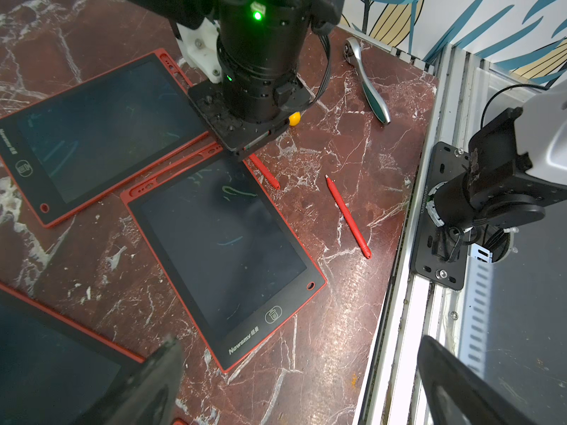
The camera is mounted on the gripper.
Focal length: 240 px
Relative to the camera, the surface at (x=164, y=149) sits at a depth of 0.312 m.
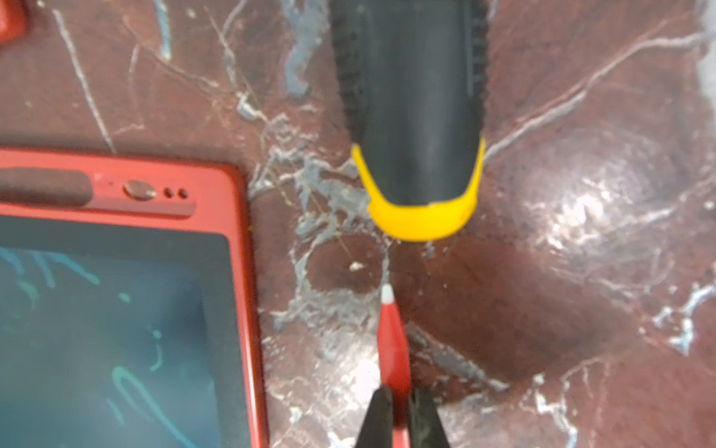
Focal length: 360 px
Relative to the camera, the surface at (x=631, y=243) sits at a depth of 0.075 m.
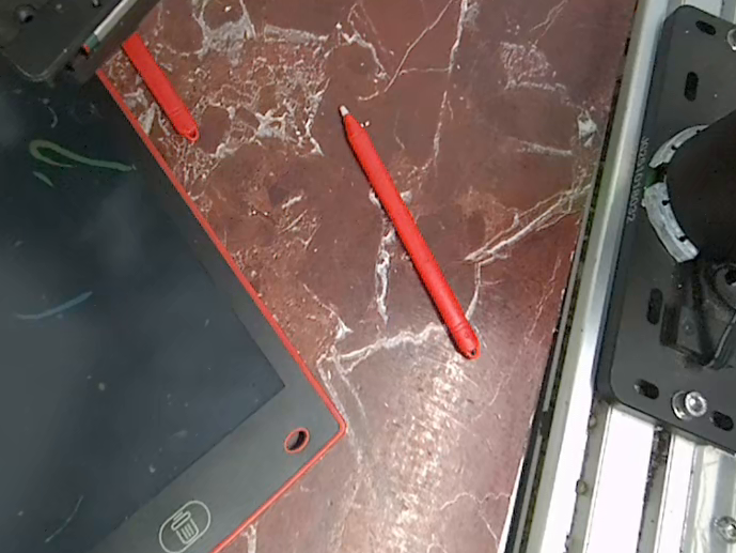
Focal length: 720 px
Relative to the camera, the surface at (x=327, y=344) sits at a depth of 0.306 m.
